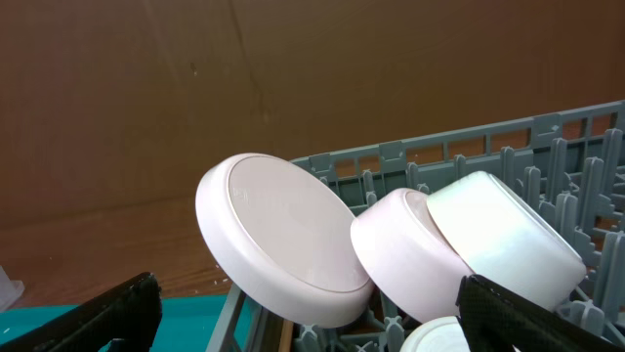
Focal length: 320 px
lateral correction for the white bowl seen at (274, 219): Left
the white bowl seen at (274, 219) along-axis offset from the fingertips: 144 millimeters
